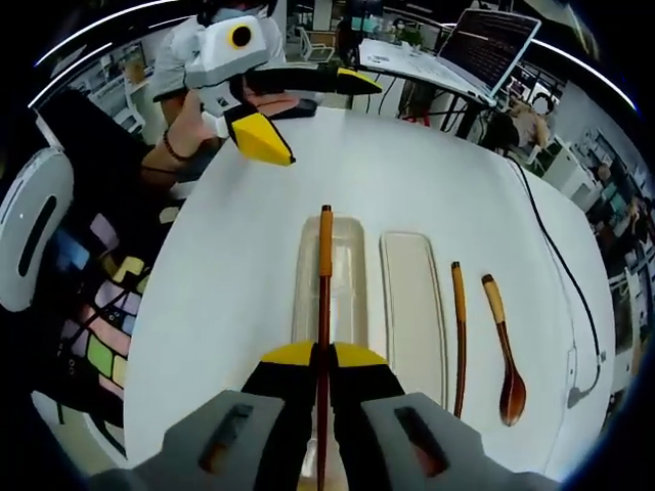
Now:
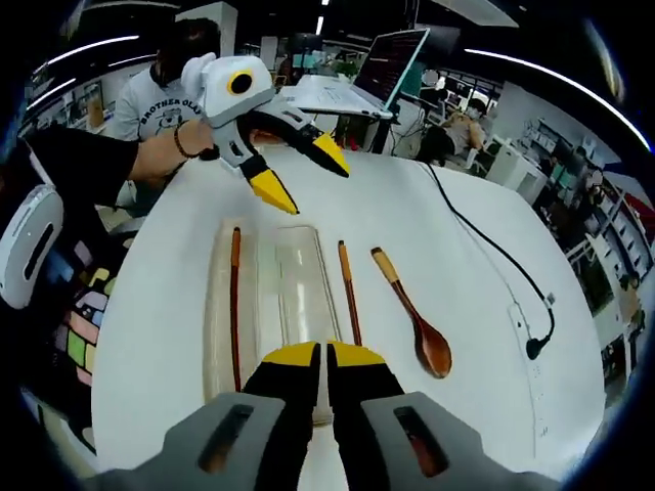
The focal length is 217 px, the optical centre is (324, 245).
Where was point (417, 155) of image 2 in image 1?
[482, 141]
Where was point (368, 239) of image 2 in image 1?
[480, 262]
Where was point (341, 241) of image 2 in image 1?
[456, 263]
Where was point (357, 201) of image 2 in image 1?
[465, 204]
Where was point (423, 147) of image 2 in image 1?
[487, 132]
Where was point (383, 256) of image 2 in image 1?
[494, 287]
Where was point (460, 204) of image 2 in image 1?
[546, 222]
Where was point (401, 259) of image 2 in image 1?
[506, 291]
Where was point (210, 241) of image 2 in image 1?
[286, 243]
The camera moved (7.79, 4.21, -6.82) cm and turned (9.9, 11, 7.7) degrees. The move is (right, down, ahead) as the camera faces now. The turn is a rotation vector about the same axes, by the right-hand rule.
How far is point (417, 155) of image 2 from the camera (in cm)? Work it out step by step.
Same point in image 1: (482, 141)
Lens distortion: too large to triangulate
Depth ≈ 175.4 cm
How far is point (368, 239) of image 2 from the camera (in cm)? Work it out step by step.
Same point in image 1: (480, 262)
Lens distortion: too large to triangulate
Depth ≈ 29.0 cm
